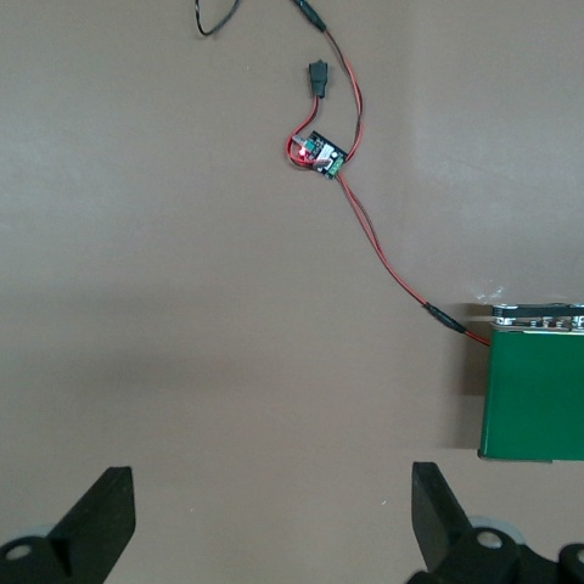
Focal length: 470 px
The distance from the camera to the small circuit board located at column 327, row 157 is 541 millimeters.
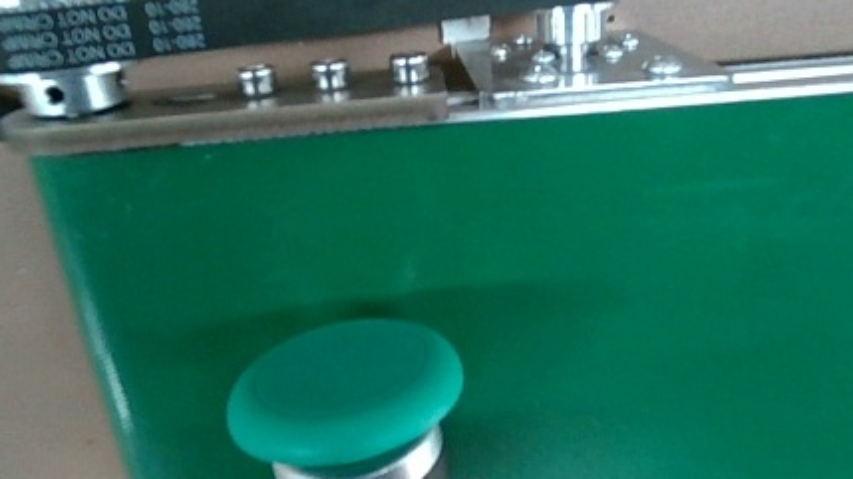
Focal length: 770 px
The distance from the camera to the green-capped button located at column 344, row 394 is 136 millimeters.
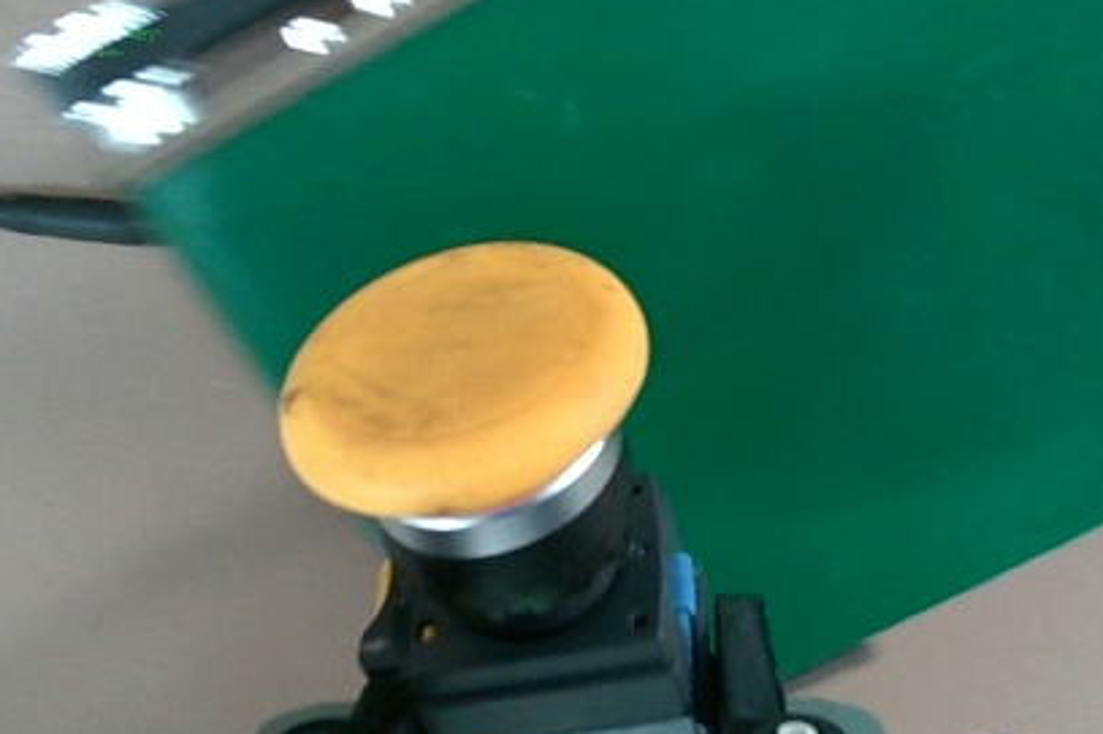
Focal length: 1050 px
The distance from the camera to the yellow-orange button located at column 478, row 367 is 104 millimeters.
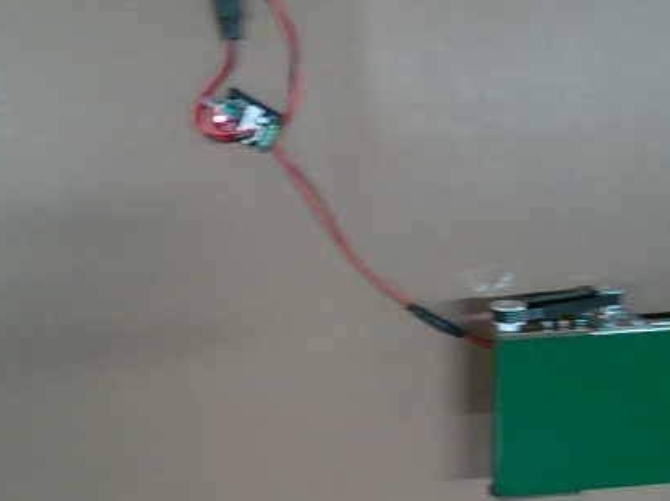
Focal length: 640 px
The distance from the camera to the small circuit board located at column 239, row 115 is 523 millimeters.
